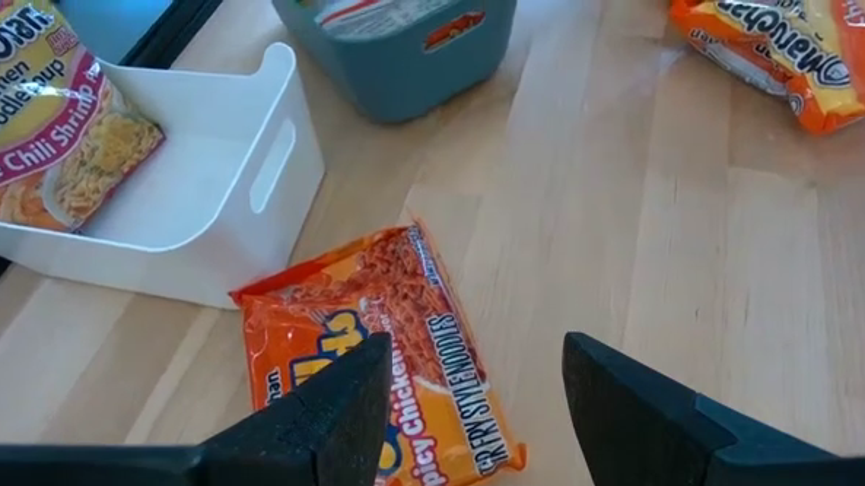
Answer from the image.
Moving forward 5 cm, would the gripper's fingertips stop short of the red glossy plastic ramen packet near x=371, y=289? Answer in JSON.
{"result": true}
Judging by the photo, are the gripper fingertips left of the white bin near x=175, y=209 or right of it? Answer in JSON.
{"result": "right"}
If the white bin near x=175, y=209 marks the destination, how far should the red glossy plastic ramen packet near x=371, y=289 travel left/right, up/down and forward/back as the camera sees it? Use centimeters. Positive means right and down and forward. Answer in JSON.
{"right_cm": -14.2, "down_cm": -5.0, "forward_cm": 7.9}
